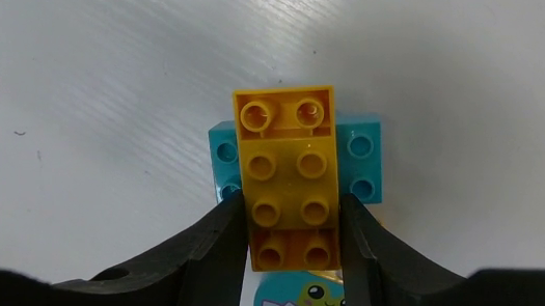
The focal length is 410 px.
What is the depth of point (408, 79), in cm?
17.7
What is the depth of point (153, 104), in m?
0.188
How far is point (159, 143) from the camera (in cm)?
19.3
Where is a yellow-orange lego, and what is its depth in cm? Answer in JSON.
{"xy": [285, 126], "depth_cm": 13.2}
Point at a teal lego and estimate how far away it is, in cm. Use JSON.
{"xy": [223, 133], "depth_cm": 14.8}
